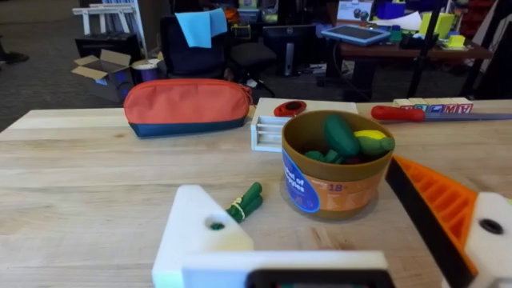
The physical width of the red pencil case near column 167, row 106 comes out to 10 cm.
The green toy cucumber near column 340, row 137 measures 3 cm across.
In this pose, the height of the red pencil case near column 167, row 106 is 10 cm.
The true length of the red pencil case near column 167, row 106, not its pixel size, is 24 cm.
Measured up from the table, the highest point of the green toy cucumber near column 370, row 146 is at 11 cm.
